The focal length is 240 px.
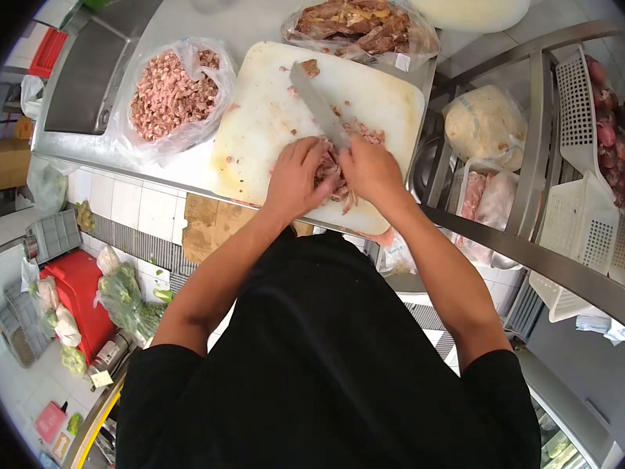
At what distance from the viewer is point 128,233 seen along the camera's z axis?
1407mm

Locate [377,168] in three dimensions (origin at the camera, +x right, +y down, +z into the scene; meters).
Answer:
(0.091, -0.093, 0.318)

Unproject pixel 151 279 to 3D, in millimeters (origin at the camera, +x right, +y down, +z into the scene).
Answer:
(-1235, 336, 1503)

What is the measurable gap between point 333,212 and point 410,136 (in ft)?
0.755

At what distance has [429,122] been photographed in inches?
37.52

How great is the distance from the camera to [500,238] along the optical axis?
0.335m

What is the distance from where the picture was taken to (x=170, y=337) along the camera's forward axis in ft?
0.764

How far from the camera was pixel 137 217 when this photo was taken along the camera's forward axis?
137.0cm

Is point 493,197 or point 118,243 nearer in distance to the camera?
point 493,197

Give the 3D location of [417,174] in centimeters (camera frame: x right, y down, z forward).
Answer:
(42.8, -25.0, 89.9)

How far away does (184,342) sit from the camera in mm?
234

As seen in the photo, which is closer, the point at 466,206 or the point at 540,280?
the point at 540,280

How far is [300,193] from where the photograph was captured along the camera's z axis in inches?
15.13

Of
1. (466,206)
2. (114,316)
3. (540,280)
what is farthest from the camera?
(114,316)

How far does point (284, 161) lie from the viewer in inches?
15.81

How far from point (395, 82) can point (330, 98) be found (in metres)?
0.148

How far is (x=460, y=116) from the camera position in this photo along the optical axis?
0.510 meters

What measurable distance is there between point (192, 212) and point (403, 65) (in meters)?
1.352

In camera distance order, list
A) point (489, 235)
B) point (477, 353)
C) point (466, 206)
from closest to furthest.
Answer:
point (477, 353)
point (489, 235)
point (466, 206)

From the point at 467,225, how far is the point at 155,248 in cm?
178.6

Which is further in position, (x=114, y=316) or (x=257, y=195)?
(x=114, y=316)

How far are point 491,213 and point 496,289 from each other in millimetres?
1652

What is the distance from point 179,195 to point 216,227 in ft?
1.062
